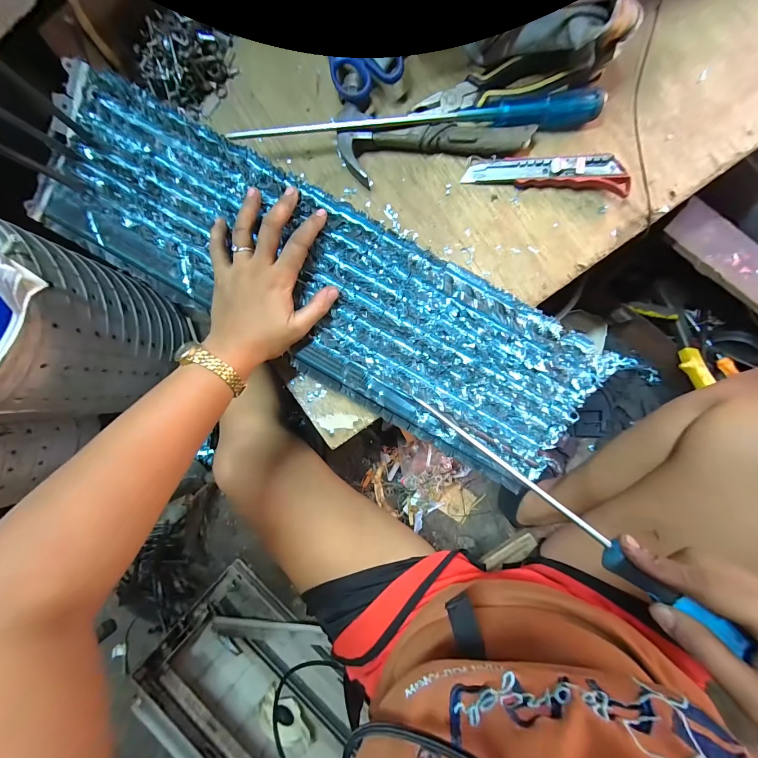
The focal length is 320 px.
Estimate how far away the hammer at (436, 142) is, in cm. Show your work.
Edge pixels: (338, 116), (533, 138)
True span across the view: about 20.7 cm
Apparent span = sqrt((533 - 338)^2 + (138 - 116)^2) = 196 px
Distance from the camera = focal length * true span / apparent span = 320 * 20.7 / 196 = 33.8 cm
